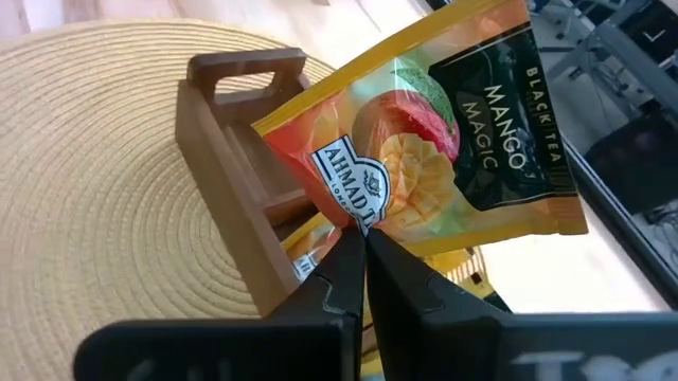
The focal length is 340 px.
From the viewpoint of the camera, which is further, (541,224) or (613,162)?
(613,162)

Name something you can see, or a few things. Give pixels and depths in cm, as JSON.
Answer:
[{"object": "dark wooden divided tray", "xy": [228, 159], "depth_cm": 17.1}, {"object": "white logo", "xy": [355, 206], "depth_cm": 11.4}, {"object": "orange-and-yellow mango tea sachet", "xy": [445, 138], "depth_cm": 11.0}]

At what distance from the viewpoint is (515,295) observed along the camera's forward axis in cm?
27.1

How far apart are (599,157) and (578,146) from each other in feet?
0.444

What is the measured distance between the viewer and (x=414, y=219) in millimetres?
118

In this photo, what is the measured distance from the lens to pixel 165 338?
3.5 cm

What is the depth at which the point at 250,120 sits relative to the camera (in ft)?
0.761

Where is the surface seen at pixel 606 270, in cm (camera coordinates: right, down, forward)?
(26.6, 8.0, 33.9)

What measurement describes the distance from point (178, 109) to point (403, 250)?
0.532 ft

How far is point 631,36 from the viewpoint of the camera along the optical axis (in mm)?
2141

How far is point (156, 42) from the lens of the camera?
248 mm

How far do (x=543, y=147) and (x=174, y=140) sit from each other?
200 mm

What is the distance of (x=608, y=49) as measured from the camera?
2225 millimetres

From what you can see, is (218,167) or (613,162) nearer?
(218,167)

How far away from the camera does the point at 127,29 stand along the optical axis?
244mm

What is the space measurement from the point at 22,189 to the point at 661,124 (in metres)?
2.743

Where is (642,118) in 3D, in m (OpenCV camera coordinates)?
(1.855, -0.439, 2.086)

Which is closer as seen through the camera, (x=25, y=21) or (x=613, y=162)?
(x=25, y=21)
